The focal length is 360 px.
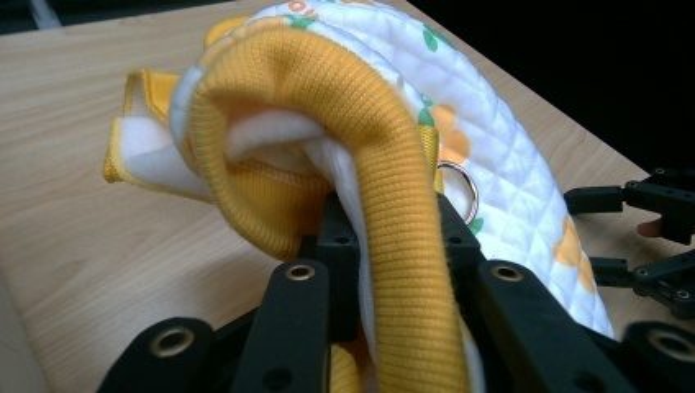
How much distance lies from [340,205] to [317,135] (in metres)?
0.020

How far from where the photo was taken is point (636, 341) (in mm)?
57

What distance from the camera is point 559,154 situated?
0.356 metres

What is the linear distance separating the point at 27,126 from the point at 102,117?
0.148 feet

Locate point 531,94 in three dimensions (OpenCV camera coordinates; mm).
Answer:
(215, -120, 413)

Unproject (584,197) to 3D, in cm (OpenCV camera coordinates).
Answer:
(19.4, 0.0, 29.0)

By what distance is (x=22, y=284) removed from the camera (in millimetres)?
189

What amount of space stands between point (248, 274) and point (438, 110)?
0.154 meters

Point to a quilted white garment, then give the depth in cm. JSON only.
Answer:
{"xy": [492, 154], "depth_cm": 11.8}

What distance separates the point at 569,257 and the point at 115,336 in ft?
0.704

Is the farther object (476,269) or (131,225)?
(131,225)

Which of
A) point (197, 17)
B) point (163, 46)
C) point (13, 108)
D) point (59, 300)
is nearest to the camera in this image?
point (59, 300)

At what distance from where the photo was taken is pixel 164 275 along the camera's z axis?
0.207 m

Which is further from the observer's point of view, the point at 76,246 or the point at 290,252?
the point at 76,246

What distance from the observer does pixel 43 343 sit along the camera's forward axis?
0.175 metres

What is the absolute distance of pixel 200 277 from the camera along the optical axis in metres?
0.211

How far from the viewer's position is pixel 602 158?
0.369 metres

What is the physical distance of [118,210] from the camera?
225 mm
